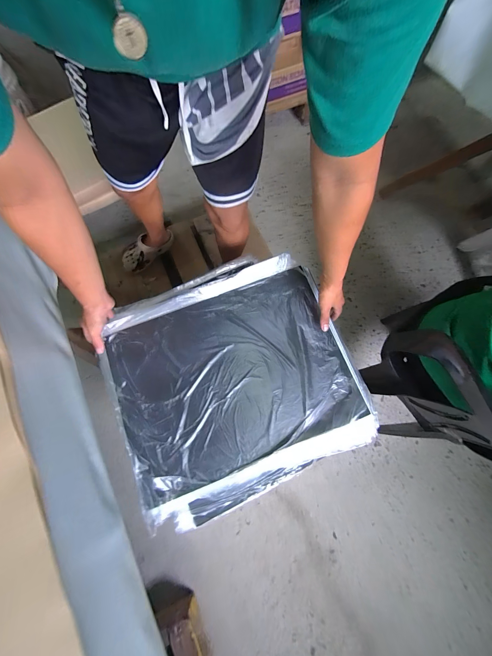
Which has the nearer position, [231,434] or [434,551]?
[231,434]

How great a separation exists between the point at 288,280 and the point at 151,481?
523 mm

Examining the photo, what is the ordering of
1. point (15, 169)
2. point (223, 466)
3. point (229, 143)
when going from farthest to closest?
1. point (223, 466)
2. point (229, 143)
3. point (15, 169)

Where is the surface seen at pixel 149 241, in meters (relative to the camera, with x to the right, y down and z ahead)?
(-0.382, -0.340, 0.990)

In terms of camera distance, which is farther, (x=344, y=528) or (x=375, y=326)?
(x=375, y=326)

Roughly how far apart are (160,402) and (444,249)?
1504 mm

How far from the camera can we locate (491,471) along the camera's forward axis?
39.87 inches

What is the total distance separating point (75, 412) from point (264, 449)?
0.36m

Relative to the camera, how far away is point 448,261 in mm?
1264

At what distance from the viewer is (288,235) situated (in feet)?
4.27

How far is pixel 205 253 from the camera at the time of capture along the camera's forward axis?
1.07m

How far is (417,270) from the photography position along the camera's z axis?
1265 millimetres

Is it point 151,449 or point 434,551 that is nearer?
point 151,449

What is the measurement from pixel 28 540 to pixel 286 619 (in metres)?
1.01

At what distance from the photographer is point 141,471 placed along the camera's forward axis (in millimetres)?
501

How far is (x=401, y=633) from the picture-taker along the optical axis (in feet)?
2.92

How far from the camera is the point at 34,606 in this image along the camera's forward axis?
1.211 ft

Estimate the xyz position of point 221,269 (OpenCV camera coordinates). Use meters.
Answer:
(-0.065, -0.154, 0.662)

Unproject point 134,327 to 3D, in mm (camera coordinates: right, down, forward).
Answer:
(-263, 0, 592)

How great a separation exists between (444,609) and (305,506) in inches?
22.81

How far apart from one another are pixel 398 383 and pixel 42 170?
87.2 cm

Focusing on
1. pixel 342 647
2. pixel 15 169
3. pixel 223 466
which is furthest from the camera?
pixel 342 647

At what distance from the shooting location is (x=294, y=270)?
2.019 ft
